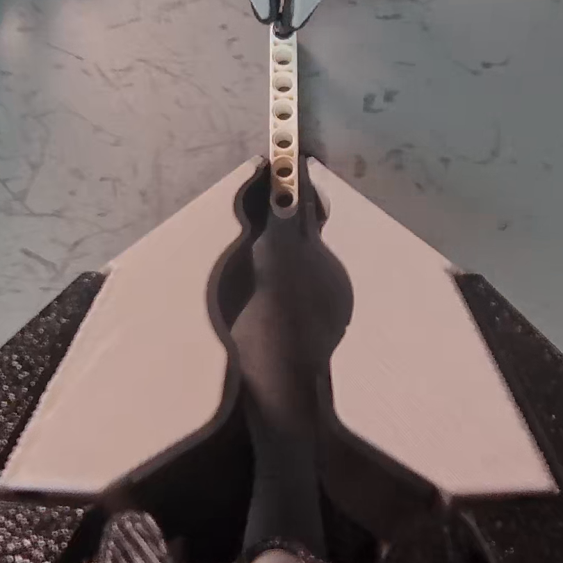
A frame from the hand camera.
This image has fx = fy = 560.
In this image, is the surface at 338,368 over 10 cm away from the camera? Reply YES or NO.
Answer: NO
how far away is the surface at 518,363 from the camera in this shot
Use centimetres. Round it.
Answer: around 8 cm
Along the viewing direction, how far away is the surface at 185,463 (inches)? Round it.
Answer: around 3 in
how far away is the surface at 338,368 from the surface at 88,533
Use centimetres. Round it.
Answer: around 4 cm
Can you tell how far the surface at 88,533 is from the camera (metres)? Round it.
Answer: around 0.06 m
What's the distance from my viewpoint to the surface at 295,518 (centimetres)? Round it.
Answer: around 14 cm
